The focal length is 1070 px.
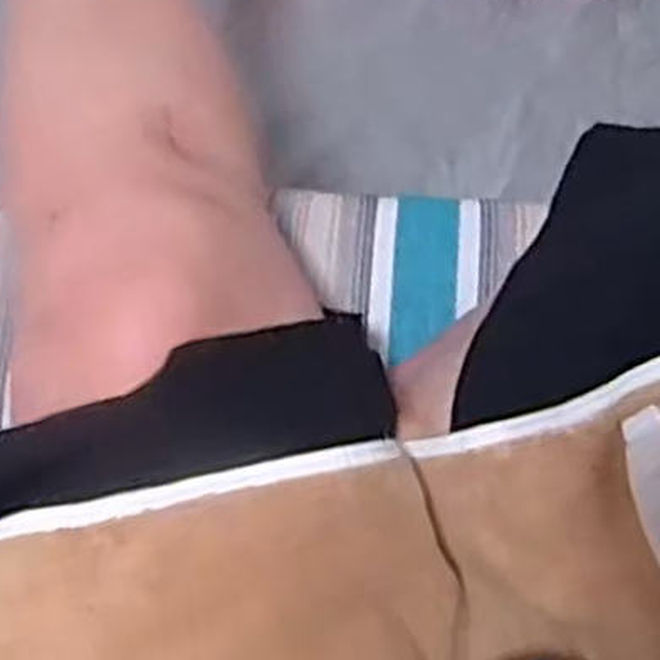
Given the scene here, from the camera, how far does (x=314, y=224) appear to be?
525mm

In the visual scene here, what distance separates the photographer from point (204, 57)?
0.505 m

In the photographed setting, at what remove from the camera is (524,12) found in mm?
1073

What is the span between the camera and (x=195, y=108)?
468 millimetres

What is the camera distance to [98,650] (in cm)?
33.8

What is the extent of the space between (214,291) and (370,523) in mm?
96

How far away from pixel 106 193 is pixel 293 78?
2.335ft

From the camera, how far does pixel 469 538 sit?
416 millimetres

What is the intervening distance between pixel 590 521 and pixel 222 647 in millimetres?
135

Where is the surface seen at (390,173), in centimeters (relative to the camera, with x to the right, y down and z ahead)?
(6.1, -15.7, 105.2)

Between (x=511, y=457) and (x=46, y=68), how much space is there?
9.96 inches

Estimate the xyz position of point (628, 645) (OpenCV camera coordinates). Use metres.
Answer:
(0.106, 0.110, 0.393)

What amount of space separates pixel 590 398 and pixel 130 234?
0.573ft

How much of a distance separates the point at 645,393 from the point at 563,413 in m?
0.031

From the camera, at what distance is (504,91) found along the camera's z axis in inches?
41.68

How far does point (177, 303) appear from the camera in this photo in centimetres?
37.4

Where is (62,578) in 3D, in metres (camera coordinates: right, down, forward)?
(-0.082, 0.075, 0.348)

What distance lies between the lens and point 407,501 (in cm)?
39.1
